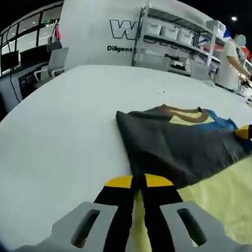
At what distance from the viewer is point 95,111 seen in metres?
0.233

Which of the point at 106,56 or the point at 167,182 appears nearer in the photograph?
the point at 167,182

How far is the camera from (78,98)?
0.913 feet

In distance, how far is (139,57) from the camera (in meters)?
1.671

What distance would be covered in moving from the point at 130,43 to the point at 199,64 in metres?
1.478

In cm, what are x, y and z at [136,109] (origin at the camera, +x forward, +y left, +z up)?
(25.4, -2.3, 3.6)

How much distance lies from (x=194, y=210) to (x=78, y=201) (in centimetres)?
10.4

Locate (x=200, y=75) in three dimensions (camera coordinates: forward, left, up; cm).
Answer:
(166.6, -133.9, 92.3)

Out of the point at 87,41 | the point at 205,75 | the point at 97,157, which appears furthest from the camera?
the point at 87,41

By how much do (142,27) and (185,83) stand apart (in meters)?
1.524

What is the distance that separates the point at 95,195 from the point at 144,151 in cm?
7.8

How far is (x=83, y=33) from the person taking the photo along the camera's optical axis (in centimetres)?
170.4

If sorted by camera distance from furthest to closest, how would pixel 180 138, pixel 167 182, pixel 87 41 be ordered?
pixel 87 41
pixel 180 138
pixel 167 182

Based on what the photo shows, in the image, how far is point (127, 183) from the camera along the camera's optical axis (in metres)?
0.086

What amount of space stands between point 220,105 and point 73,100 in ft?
1.805

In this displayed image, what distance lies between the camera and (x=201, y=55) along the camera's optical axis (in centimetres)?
213.9

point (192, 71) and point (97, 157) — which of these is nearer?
point (97, 157)

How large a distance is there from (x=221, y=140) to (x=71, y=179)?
269 millimetres

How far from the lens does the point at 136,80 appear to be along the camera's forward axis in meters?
0.467

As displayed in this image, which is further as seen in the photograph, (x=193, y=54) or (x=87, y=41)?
(x=193, y=54)

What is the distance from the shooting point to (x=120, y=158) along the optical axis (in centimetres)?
14.6

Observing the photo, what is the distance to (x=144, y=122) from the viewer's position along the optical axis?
201 mm

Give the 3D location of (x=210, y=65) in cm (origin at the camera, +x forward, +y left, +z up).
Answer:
(223.7, -228.2, 167.4)
